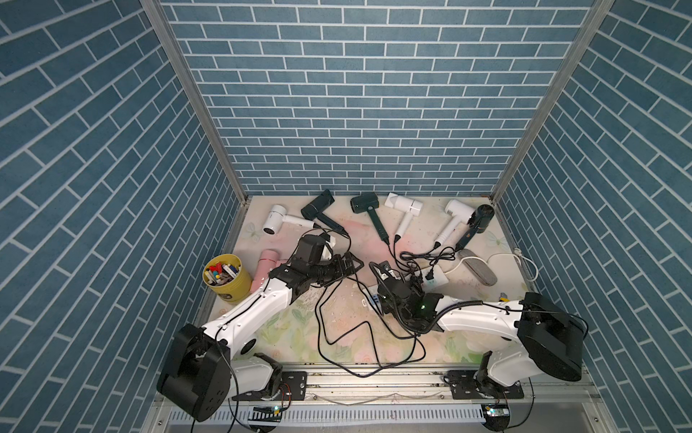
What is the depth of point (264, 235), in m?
1.086
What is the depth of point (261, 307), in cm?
51.2
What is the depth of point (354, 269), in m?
0.732
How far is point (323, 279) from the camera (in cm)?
71.4
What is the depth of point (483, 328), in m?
0.517
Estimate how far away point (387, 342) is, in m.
0.833
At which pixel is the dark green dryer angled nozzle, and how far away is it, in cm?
(314, 210), 111.4 cm
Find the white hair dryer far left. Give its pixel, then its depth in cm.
(275, 217), 109.3 cm
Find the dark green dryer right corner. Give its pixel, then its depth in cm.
(478, 221), 106.8 cm
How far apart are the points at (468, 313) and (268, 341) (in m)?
0.618
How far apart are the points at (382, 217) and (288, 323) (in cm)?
56.2
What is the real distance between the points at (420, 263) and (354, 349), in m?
0.392
